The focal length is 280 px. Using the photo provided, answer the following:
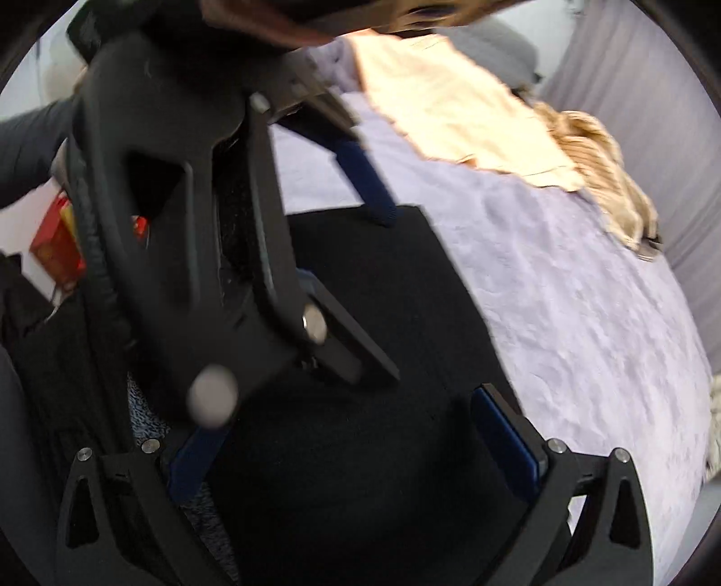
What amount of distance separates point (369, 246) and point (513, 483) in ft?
0.461

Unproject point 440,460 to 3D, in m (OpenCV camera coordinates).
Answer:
(0.040, 0.071, 0.109)

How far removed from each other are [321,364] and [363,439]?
64 millimetres

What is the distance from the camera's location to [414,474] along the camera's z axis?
0.105m

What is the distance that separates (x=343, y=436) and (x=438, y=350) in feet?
0.209

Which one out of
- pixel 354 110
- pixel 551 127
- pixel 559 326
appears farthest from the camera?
pixel 551 127

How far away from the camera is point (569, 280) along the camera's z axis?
0.279 metres

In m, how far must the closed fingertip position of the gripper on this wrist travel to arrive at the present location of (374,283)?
0.054

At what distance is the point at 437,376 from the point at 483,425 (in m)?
0.037

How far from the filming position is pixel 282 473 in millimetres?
97

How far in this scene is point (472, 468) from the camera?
0.109 meters

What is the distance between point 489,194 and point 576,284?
17.5 cm

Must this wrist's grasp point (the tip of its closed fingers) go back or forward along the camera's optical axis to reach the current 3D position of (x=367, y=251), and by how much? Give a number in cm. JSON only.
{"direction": "forward", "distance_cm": 2.9}

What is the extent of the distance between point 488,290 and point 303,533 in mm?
232

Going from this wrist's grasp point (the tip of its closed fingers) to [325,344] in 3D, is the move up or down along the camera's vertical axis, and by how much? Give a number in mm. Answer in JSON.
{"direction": "up", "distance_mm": 27}

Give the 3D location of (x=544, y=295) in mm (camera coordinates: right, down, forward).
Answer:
(208, -12, 249)

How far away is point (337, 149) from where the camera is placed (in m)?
0.125

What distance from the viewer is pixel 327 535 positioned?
0.086 metres

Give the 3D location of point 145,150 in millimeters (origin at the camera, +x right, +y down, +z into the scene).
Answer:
(-36, -27, 32)

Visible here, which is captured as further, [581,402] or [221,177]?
[581,402]

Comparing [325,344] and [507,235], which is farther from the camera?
[507,235]

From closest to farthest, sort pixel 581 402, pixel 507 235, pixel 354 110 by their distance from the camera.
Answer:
1. pixel 581 402
2. pixel 507 235
3. pixel 354 110

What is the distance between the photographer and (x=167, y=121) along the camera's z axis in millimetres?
35

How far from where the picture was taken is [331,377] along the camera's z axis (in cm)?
7.2

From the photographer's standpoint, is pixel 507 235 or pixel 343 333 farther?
pixel 507 235

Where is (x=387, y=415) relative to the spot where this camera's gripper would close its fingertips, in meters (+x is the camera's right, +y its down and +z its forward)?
(0.014, 0.012, -0.012)

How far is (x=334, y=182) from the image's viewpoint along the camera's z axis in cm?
26.5
